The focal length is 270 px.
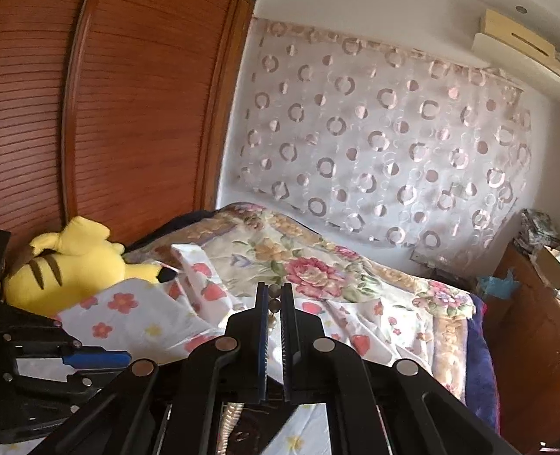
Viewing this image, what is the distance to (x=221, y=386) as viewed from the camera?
0.07 meters

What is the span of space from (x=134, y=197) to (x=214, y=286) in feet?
1.69

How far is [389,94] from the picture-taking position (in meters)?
1.60

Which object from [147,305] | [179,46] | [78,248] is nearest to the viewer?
[147,305]

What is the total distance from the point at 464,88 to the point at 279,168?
1.59 meters

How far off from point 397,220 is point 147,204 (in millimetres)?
1655

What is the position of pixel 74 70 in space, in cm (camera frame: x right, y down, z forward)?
(-58.1, -44.6, 48.9)

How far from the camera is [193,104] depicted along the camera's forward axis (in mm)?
1039

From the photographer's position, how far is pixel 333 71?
1707 mm

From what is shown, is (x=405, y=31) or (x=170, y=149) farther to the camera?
(x=405, y=31)

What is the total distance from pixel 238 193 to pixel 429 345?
6.374ft

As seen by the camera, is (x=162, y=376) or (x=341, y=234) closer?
(x=162, y=376)

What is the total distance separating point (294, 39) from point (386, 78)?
780 mm

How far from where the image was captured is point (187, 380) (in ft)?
0.20

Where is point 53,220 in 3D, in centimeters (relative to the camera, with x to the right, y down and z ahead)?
(-74.4, -2.0, 64.7)

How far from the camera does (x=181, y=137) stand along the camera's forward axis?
106.4 cm

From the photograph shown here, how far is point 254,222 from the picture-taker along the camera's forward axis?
1.31 meters

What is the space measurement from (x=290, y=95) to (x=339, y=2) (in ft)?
2.96

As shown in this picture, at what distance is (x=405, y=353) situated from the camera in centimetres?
73.8

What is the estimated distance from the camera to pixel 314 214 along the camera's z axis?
2.12 metres

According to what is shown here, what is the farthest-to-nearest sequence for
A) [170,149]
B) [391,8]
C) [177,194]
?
[391,8], [177,194], [170,149]

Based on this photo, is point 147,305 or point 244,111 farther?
point 244,111

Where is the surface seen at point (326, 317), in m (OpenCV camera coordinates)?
(0.159, 0.305, 0.867)
